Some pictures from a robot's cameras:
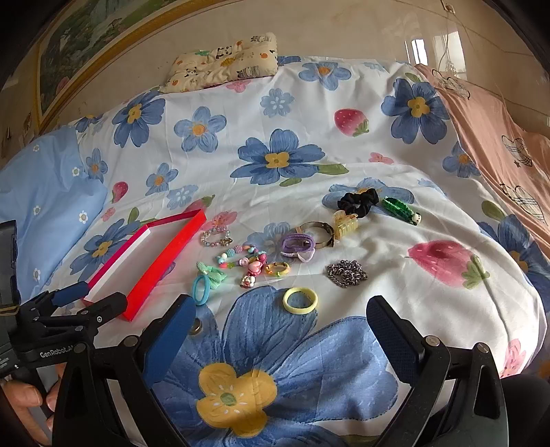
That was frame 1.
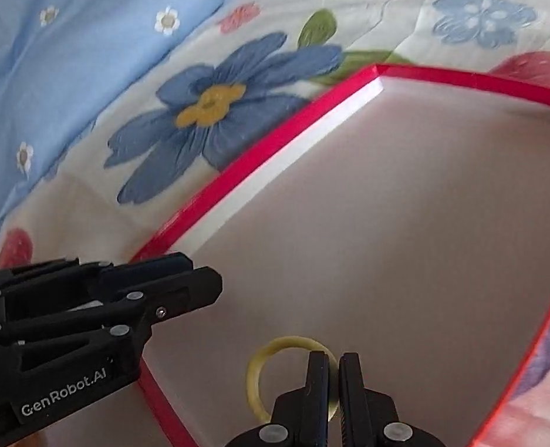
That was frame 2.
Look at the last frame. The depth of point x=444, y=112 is 9.4 inches.
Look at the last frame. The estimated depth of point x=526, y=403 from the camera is 3.8 inches.
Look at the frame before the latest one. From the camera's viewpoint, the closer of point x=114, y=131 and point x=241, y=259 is point x=241, y=259.
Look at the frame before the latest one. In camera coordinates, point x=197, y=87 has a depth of 22.6 inches.
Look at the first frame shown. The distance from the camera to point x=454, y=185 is 16.3 inches.
